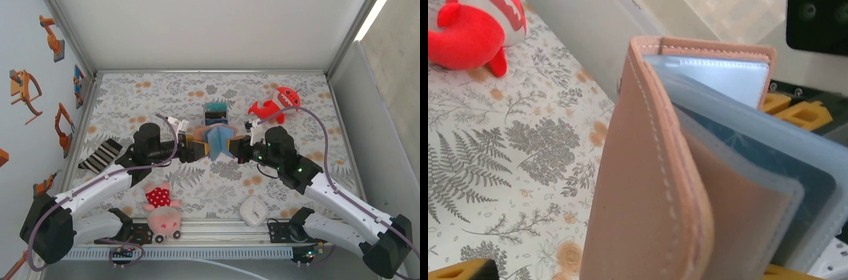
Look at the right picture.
Quick sanity check: is the red shark toy at <467, 27> closer than 60 centimetres to the end effector tips? -> Yes.
